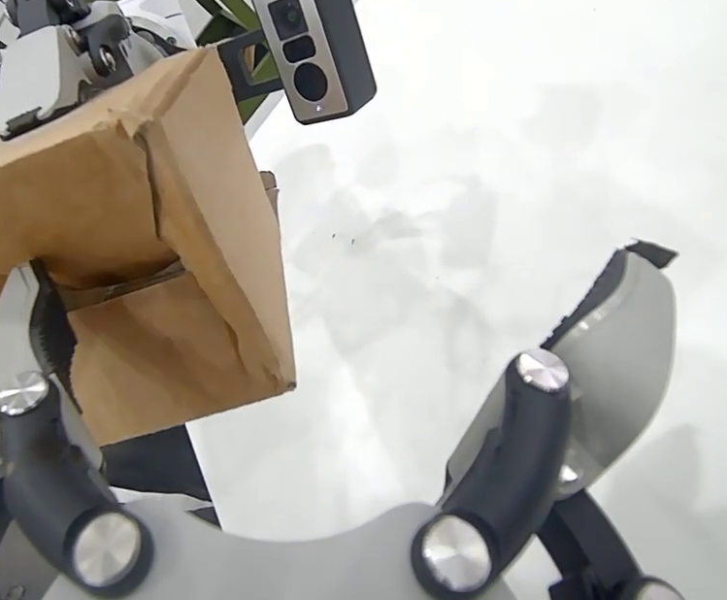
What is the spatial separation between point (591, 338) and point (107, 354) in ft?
0.365

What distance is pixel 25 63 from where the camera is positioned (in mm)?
117

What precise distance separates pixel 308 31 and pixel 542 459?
0.619ft

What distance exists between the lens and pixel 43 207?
0.093 m

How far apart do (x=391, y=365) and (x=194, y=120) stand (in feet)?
0.897

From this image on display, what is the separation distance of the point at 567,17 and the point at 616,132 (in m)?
0.113

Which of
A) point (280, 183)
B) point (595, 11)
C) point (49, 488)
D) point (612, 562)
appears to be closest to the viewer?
point (49, 488)

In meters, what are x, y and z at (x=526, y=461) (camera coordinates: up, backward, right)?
(-0.023, -0.072, 0.023)

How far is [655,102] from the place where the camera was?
0.296 metres

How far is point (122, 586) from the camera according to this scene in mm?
56

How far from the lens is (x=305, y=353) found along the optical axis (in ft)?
1.333

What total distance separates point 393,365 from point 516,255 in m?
0.118

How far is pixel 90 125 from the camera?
0.083 m

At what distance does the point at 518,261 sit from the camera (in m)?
0.323

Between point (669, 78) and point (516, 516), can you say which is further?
point (669, 78)

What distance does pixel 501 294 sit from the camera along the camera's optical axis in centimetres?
32.5

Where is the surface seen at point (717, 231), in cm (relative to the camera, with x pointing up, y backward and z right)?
(3.8, -26.6, 19.6)

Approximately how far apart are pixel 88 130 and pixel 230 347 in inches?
2.45

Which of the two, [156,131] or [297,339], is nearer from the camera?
[156,131]

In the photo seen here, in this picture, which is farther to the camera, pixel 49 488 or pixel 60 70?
pixel 60 70

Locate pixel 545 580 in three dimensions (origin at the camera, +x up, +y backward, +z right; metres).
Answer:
(-0.150, -0.277, 0.097)

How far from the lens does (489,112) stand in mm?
359

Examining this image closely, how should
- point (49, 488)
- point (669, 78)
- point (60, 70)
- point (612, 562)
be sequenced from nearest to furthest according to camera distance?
point (49, 488) < point (612, 562) < point (60, 70) < point (669, 78)
